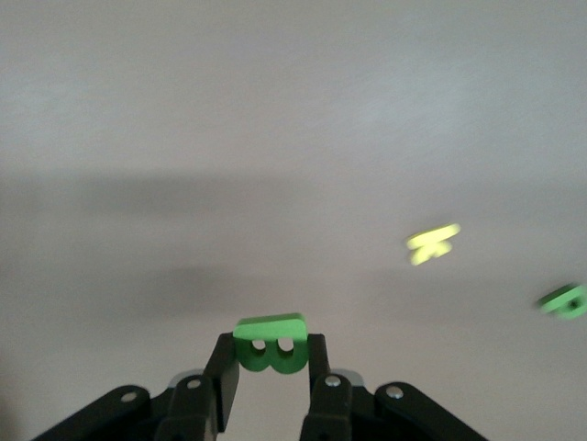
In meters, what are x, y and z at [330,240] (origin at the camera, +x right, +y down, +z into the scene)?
(0.027, 0.014, 0.276)

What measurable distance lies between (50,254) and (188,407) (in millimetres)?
237

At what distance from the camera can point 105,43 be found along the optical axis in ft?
0.808

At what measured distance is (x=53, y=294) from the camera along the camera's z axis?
28.0 centimetres

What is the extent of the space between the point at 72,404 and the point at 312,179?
27.8cm

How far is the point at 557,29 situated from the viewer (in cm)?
25.0

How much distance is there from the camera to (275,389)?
0.985ft

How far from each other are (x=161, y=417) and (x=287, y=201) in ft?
0.604

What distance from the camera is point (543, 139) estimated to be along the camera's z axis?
0.264m

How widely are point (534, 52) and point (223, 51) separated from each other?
222mm

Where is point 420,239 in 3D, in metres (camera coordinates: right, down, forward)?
(0.095, 0.013, 0.270)

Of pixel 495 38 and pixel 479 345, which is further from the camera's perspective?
pixel 479 345

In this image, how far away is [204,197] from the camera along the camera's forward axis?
0.879ft

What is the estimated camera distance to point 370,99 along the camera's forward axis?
25.7 cm

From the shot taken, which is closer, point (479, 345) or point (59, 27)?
point (59, 27)

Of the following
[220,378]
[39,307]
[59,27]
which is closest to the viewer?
[220,378]

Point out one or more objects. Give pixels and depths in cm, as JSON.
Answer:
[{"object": "green letter", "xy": [272, 343], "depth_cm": 15.2}]

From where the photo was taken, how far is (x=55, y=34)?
0.802 feet
